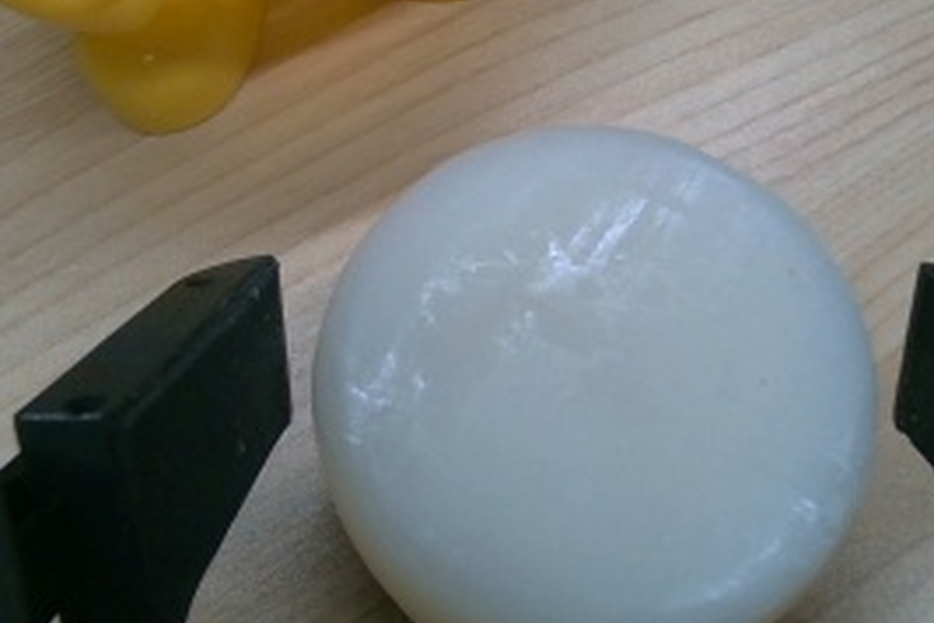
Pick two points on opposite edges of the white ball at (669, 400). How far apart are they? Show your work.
Real size ~ 6.3 cm
Edge pixels: (316, 400), (872, 400)
Apparent size = 872 - 316 = 556 px
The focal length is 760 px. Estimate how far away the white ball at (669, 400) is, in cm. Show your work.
Depth = focal length * real size / apparent size = 760 * 6.3 / 556 = 8.6 cm
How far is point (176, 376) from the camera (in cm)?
6.8
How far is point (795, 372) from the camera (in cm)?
8.5
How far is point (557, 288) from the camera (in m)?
0.086
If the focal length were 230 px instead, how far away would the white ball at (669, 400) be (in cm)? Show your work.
Depth = focal length * real size / apparent size = 230 * 6.3 / 556 = 2.6 cm
